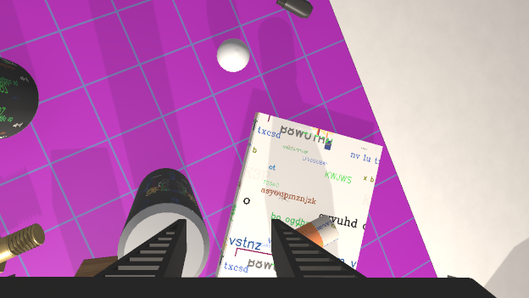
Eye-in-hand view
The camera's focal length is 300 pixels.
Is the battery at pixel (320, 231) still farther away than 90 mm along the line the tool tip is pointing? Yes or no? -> Yes.
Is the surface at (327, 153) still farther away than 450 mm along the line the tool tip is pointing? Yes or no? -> No.
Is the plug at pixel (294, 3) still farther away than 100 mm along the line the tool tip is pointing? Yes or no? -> Yes.
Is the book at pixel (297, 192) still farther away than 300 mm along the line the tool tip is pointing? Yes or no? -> No.
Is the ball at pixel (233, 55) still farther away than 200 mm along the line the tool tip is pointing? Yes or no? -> No.
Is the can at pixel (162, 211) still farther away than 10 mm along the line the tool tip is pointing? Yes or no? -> Yes.
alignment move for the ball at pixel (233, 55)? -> 5 mm to the right, then 100 mm up.
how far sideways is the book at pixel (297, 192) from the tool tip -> 72 mm to the right.
